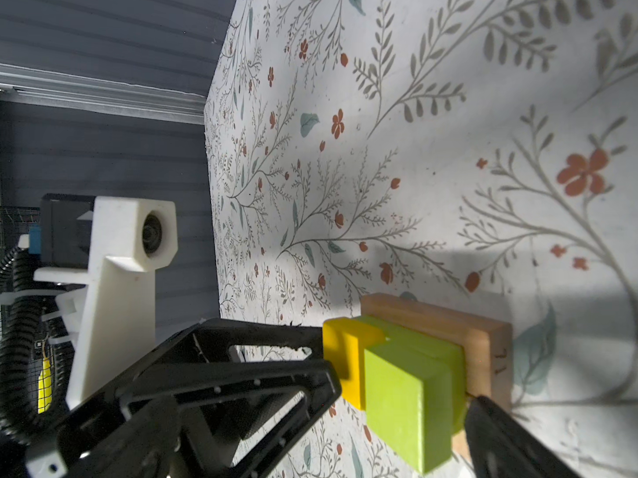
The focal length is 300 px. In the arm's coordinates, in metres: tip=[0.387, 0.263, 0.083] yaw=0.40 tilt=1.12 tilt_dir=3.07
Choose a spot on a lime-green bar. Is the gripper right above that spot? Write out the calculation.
Lime-green bar: pixel (418, 338)
Where the gripper would land: (384, 389)
Offset right in the picture ~ -0.006 m, after correcting for the viewing angle (in raw pixels, the point is right of the landing spot)
Offset up in the picture ~ 0.012 m
Picture right, in the arm's axes = (cos(yaw), sin(yaw)) = (cos(0.40), sin(0.40)) = (0.921, 0.389)
Picture up, in the arm's axes = (-sin(yaw), cos(yaw)) = (-0.389, 0.921)
Move = offset right * picture right + offset up * picture up = -0.006 * (0.921, 0.389) + 0.012 * (-0.389, 0.921) = (-0.010, 0.009) m
New position = tip + move = (0.387, 0.263) + (-0.010, 0.009) = (0.377, 0.272) m
Length of the move = sqrt((-0.010)**2 + 0.009**2) = 0.013 m
Lined up (within 0.02 m)? 0.013 < 0.02, so yes
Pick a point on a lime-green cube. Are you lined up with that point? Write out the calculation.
Lime-green cube: pixel (404, 410)
Where the gripper would land: (384, 389)
Offset right in the picture ~ 0.009 m
Offset up in the picture ~ -0.003 m
Picture right, in the arm's axes = (cos(yaw), sin(yaw)) = (cos(0.40), sin(0.40)) = (0.921, 0.389)
Picture up, in the arm's axes = (-sin(yaw), cos(yaw)) = (-0.389, 0.921)
Move = offset right * picture right + offset up * picture up = 0.009 * (0.921, 0.389) + (-0.003) * (-0.389, 0.921) = (0.009, 0.001) m
New position = tip + move = (0.387, 0.263) + (0.009, 0.001) = (0.396, 0.264) m
Length of the move = sqrt(0.009**2 + 0.001**2) = 0.009 m
Lined up (within 0.02 m)? 0.009 < 0.02, so yes
